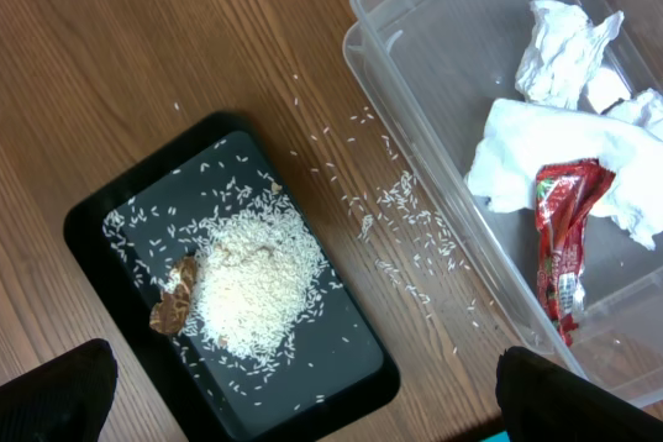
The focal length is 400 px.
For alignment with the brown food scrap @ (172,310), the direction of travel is left.
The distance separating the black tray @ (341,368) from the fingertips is 11.2 in.
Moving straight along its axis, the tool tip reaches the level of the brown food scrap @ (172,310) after 8.2 in.
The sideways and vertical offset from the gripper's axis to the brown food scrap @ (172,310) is 4.7 in left and 5.9 in down.
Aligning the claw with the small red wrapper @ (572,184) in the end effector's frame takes 7.7 in right and 1.3 in down.
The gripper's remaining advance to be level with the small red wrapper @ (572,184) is 8.2 in.
